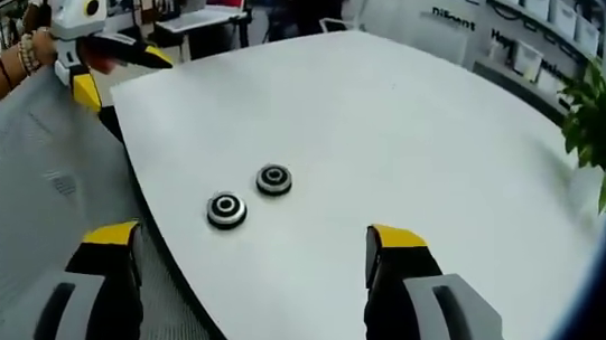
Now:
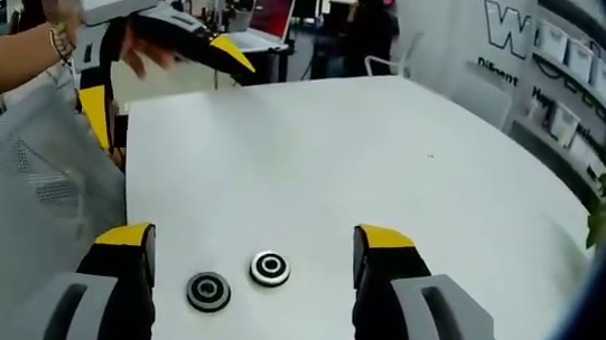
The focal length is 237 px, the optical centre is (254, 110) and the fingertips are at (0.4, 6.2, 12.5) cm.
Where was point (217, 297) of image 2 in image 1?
[235, 211]
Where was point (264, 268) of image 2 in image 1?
[269, 178]
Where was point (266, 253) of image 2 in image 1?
[268, 166]
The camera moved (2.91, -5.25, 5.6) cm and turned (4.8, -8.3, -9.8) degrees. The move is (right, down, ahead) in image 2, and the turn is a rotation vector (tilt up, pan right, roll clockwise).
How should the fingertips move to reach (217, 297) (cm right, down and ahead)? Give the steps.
In image 1: (235, 211)
Lens distortion: too large to triangulate
Depth by eye ≈ 16.9 cm
Right of the camera ≈ -3.5 cm
Down from the camera ≈ 17.4 cm
From the fingertips = (right, down, depth) - fingertips = (-3.5, 17.4, 16.9) - (0.4, 6.2, 12.5) = (-3.9, 11.2, 4.4) cm
Between the fingers? no
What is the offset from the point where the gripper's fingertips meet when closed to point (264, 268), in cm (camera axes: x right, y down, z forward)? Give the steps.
In image 1: (269, 178)
Lens distortion: too large to triangulate
Depth by eye ≈ 20.0 cm
Right of the camera ≈ 1.0 cm
Down from the camera ≈ 15.9 cm
From the fingertips = (right, down, depth) - fingertips = (1.0, 15.9, 20.0) - (0.4, 6.2, 12.5) = (0.6, 9.7, 7.5) cm
Between the fingers? no
